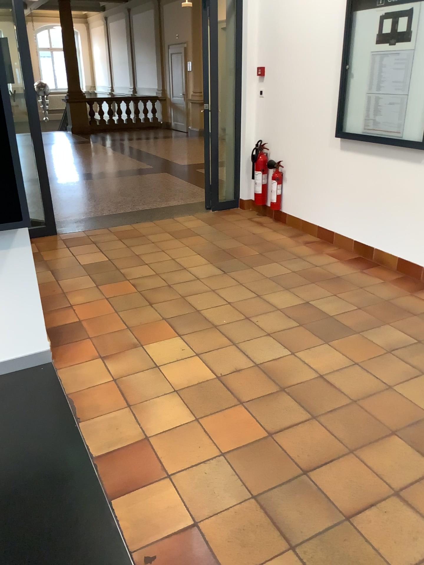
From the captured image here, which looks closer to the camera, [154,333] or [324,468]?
[324,468]

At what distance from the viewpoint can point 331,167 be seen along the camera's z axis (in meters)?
4.32

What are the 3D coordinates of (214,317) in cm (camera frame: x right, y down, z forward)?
(2, 28, 315)

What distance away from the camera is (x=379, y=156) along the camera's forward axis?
3791 mm

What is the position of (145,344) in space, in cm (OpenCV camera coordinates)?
(-40, 41, 284)

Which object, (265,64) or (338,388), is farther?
(265,64)

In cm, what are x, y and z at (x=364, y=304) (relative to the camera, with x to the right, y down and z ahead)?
(108, 20, 332)

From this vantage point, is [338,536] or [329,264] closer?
[338,536]

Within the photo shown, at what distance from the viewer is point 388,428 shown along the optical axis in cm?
215

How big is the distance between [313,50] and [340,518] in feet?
12.7

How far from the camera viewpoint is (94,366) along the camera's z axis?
8.61 feet

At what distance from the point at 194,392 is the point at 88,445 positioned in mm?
592

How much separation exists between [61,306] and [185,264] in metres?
1.14

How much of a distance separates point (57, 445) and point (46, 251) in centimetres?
258

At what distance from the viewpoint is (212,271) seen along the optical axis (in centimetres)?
389

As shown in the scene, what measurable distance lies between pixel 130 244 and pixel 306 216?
5.92 feet

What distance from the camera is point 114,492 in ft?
6.01

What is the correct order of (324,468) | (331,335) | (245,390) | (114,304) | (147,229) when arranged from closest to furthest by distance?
(324,468), (245,390), (331,335), (114,304), (147,229)

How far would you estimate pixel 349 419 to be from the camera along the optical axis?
221 centimetres

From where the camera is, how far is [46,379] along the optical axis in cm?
250

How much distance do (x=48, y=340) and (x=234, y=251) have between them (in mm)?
1957

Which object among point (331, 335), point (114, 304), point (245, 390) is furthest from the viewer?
point (114, 304)

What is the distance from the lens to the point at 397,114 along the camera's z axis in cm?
355
